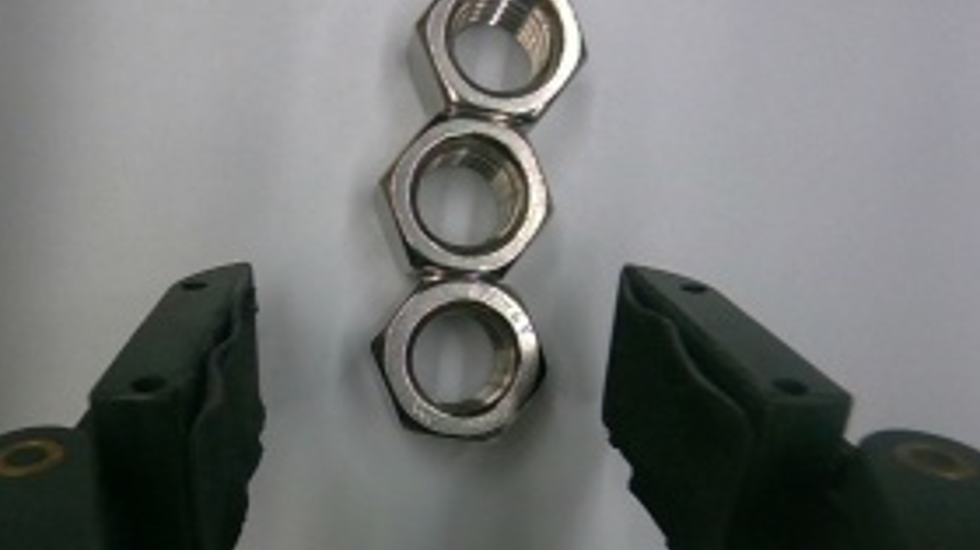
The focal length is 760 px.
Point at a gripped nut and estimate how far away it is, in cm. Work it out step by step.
Position in the image: (460, 141)
Opposite edges: (386, 197), (547, 197)
Span in the image = 547 - 386 = 161 px
Actual span: about 2.2 cm
Distance from the camera = focal length * actual span / span in the image = 760 * 2.2 / 161 = 10.4 cm
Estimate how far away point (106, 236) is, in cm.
11.0
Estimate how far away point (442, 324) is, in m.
0.11
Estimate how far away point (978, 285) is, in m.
0.12
